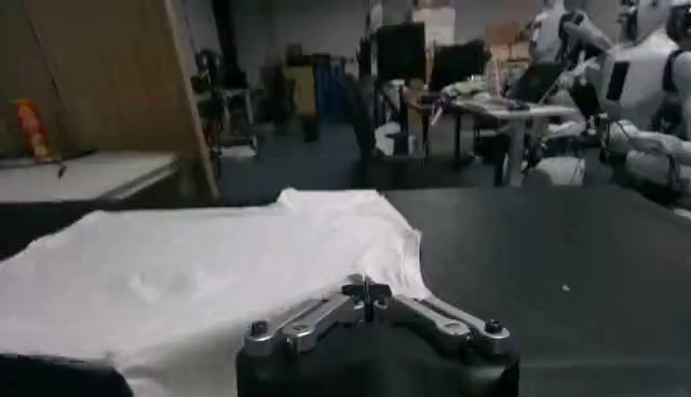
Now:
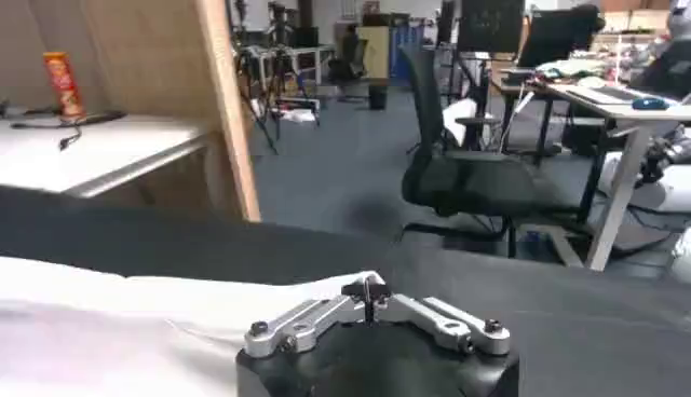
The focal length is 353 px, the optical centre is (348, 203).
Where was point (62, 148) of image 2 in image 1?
[60, 176]
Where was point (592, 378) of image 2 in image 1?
[471, 219]
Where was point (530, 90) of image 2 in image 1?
[439, 107]
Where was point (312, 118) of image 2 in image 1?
[252, 153]
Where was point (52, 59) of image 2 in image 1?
[22, 106]
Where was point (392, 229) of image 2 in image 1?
hidden
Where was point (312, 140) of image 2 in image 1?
[256, 172]
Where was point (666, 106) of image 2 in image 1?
[529, 107]
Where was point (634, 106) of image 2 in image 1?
[509, 109]
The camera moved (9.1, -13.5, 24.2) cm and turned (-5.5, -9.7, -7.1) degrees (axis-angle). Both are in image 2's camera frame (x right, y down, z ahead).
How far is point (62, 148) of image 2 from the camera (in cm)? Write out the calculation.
Same point in image 1: (60, 176)
Lens distortion: small
Without the rotation = (60, 176) rotated by (5.5, 9.7, 7.1) degrees = (151, 118)
Parallax in x = 151 - 62 = 89 px
Pixels from centre = 151 - 348 = -197 px
Depth = (focal length · move right - pixels from centre · move ahead) / parallax = (353 · 9.1 - (-197) · 24.2) / 89 = (3212.3 - (-4767.4)) / 89 = 7979.7 / 89 = 89.7 cm
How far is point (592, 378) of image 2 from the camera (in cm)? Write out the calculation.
Same point in image 1: (471, 219)
Lens distortion: small
Without the rotation = (471, 219) rotated by (5.5, 9.7, 7.1) degrees = (541, 205)
Parallax in y = 205 - 378 = -173 px
Pixels from centre = 205 - 203 = 2 px
Depth = (focal length · move down - pixels from centre · move ahead) / parallax = (353 · (-13.5) - 2 · 24.2) / (-173) = (-4765.5 - 48.4) / (-173) = -4813.9 / (-173) = 27.8 cm
